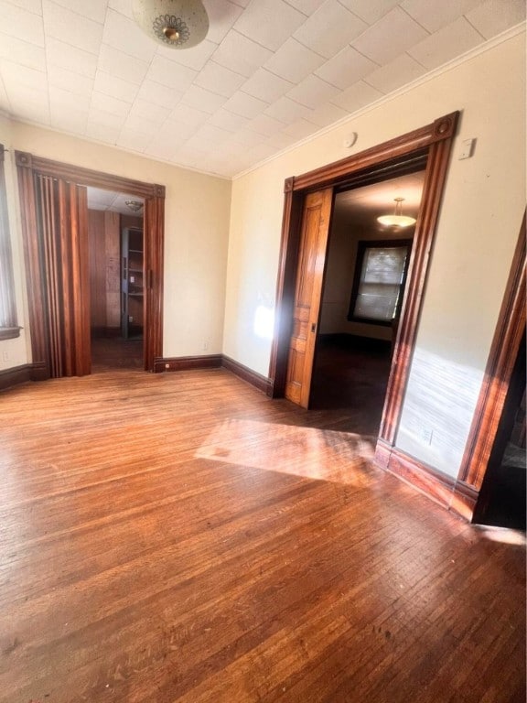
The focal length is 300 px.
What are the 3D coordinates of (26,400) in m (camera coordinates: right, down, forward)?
(-2.50, 0.52, 3.19)

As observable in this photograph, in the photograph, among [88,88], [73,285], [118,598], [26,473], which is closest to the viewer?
[118,598]

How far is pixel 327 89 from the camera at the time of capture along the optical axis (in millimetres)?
2275

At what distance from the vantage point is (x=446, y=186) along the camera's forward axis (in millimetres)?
2021

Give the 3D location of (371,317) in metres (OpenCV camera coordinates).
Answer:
(2.65, -0.85, 7.47)

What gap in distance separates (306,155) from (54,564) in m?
3.84

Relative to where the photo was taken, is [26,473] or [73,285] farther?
[73,285]

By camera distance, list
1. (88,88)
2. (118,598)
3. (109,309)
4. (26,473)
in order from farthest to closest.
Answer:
(109,309), (88,88), (26,473), (118,598)

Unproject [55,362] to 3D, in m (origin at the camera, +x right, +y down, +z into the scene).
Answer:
(-2.65, 0.13, 3.85)

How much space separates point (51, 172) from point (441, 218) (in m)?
4.00

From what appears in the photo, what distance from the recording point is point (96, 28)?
6.11 feet

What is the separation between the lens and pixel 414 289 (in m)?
2.23

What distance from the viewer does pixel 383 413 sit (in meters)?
2.47

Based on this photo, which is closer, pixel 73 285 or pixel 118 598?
pixel 118 598

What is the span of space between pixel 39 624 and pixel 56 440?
5.16 ft

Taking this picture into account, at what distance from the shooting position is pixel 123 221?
20.9 ft

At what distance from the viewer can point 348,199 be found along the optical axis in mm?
4980

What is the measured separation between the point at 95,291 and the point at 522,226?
6942 millimetres

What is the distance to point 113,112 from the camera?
2.86 metres

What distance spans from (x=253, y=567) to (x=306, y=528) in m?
0.41

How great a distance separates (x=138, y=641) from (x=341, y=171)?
3.44 meters

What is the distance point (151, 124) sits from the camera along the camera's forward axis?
303cm

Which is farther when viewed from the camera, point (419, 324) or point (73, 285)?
point (73, 285)
